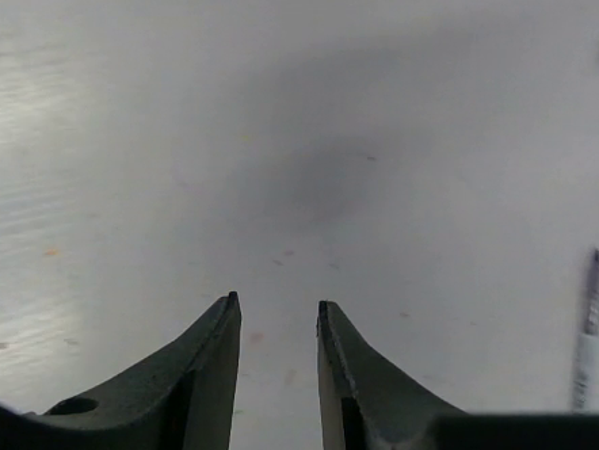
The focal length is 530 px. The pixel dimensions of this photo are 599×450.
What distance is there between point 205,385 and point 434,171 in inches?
7.12

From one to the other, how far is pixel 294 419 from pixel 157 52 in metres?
0.175

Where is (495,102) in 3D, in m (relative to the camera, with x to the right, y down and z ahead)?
(0.091, -0.057, 0.247)

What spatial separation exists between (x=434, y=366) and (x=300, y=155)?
0.129 meters

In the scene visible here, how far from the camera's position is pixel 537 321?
27.8 cm

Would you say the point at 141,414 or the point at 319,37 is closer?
the point at 141,414

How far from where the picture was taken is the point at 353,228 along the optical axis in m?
0.241

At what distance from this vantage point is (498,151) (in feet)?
0.828

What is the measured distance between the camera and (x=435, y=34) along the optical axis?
233mm

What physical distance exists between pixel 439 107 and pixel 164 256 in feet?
0.451

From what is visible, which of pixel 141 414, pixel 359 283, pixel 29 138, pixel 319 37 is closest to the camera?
pixel 141 414

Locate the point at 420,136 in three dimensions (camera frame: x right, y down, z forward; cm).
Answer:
(5.5, -4.0, 24.1)

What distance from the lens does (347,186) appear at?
23.6 cm

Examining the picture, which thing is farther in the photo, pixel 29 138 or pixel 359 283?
pixel 359 283

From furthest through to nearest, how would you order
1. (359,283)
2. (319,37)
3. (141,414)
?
(359,283) → (319,37) → (141,414)

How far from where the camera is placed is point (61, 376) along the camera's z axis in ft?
0.720

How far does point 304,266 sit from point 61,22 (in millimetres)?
135

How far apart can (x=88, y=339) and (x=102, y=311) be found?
0.014 metres

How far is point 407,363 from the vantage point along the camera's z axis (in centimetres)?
26.3

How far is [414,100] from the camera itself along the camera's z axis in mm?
237

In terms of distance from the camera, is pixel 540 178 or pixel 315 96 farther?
pixel 540 178

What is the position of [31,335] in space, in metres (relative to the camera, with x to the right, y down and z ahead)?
(-0.109, 0.045, 0.213)

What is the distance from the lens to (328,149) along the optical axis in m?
0.231
